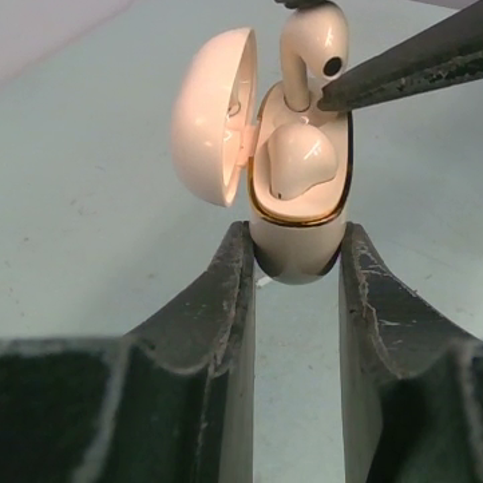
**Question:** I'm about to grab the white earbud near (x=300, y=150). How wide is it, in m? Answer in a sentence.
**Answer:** Side to side, the width of the white earbud near (x=300, y=150) is about 0.014 meters.

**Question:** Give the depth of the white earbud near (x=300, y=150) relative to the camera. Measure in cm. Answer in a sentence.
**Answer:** The white earbud near (x=300, y=150) sits 11.8 centimeters from the camera.

